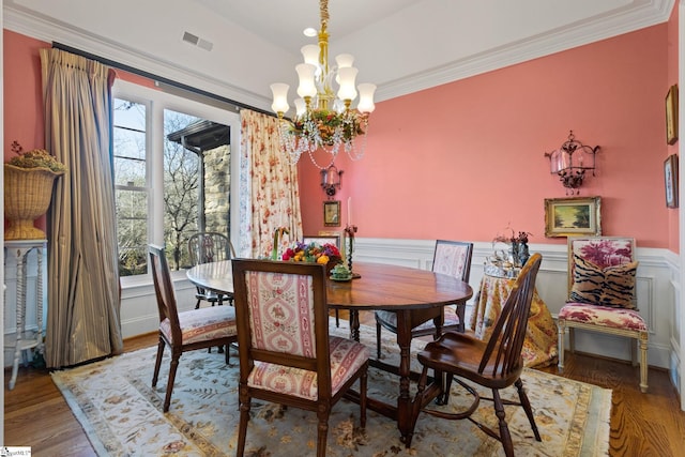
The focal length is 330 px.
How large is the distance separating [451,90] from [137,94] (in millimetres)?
3226

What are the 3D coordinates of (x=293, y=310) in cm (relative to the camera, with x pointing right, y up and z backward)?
(-21, -35, -142)

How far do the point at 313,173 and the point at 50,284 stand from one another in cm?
325

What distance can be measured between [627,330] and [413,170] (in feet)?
8.01

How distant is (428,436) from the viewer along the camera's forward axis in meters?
1.78

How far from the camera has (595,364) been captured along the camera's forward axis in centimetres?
268

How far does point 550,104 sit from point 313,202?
3138mm

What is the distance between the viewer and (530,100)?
3191 millimetres

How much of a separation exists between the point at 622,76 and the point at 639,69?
11 centimetres

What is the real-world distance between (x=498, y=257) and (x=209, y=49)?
11.8 ft

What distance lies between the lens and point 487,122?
343 centimetres

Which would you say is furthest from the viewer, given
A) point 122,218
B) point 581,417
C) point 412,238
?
point 412,238

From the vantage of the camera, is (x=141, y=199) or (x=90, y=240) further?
(x=141, y=199)

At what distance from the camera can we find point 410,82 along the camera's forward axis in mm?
3936

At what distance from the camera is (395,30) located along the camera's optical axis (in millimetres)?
3639

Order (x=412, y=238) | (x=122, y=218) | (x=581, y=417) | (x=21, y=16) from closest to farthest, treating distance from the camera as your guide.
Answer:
(x=581, y=417), (x=21, y=16), (x=122, y=218), (x=412, y=238)

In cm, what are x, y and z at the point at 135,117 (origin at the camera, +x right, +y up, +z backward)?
(-207, 111, -333)

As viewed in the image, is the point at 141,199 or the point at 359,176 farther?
the point at 359,176

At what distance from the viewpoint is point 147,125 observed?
3404 millimetres

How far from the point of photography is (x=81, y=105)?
8.93 feet

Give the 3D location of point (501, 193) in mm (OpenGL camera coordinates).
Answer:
(1601, 356, -3361)

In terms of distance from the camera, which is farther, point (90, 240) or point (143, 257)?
point (143, 257)

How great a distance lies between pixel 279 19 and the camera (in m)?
3.59
